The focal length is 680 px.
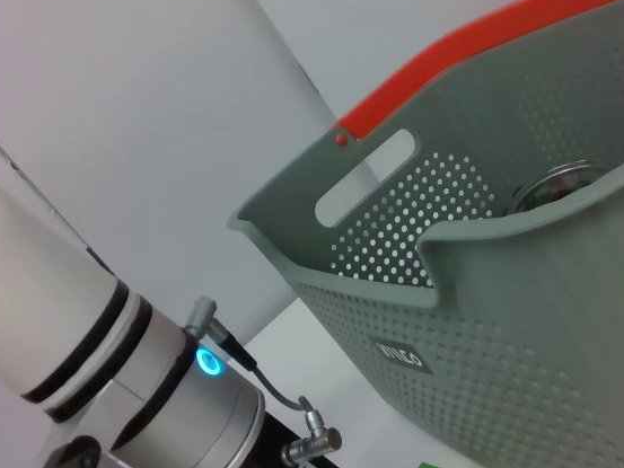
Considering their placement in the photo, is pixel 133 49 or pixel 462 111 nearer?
pixel 462 111

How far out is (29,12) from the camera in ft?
2.388

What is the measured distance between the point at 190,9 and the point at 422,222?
409mm

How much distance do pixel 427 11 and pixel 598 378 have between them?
0.462 m

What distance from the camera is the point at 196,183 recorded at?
2.632 feet

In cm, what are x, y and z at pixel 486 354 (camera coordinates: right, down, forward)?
(7.5, 5.2, 29.2)

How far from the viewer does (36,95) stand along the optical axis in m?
0.731

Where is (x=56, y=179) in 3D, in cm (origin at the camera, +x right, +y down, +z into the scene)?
(-27.2, -5.8, 73.9)

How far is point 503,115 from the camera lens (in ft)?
1.803

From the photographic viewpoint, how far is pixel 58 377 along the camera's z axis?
284mm

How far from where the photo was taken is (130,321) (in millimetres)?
301

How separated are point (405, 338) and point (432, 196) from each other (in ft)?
0.813

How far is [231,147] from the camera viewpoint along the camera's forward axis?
819mm

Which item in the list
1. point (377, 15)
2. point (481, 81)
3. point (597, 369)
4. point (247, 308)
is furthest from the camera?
point (247, 308)

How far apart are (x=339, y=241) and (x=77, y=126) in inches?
14.33

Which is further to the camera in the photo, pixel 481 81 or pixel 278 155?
pixel 278 155

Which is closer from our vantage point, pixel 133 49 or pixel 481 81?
pixel 481 81

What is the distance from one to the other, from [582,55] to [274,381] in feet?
1.359

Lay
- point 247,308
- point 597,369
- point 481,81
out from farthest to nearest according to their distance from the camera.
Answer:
point 247,308 > point 481,81 > point 597,369

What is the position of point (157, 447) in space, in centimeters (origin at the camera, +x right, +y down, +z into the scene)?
(-6.8, 9.5, 30.5)

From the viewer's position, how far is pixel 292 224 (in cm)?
52.5

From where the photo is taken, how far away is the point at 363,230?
1.810 feet

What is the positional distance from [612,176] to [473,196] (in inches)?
15.05
